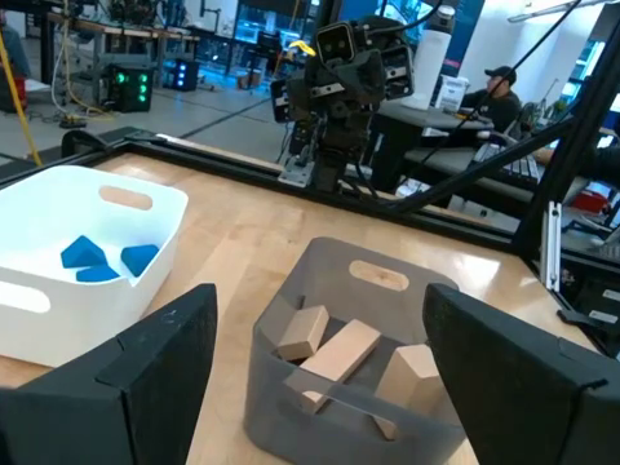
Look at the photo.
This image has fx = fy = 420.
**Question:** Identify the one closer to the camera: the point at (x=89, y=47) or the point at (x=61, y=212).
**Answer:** the point at (x=61, y=212)

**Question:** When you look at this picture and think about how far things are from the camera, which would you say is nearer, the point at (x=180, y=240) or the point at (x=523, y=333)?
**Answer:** the point at (x=523, y=333)

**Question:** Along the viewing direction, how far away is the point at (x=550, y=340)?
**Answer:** ~3.0 inches

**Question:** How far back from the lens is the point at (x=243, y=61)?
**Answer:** ~186.0 inches

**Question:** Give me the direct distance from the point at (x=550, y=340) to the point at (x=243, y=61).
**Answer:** ~201.2 inches

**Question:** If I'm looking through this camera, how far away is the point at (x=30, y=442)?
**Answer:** ~1.5 inches

